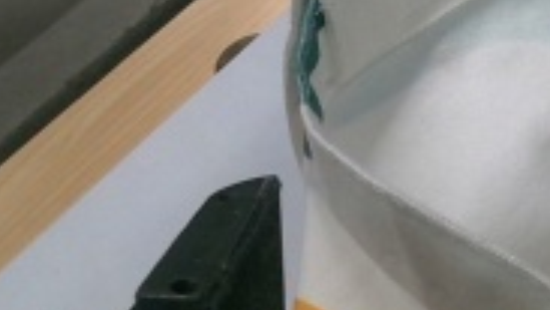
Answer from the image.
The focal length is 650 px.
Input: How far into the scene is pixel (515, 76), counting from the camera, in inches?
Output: It's roughly 7.1 in from the lens.
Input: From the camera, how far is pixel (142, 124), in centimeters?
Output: It's about 43.2 cm away.
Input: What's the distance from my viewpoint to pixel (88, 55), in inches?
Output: 58.3 in, roughly.
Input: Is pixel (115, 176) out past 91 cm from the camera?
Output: no
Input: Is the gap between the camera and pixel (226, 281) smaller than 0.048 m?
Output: no
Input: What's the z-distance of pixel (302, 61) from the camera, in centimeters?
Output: 14.9 cm from the camera.
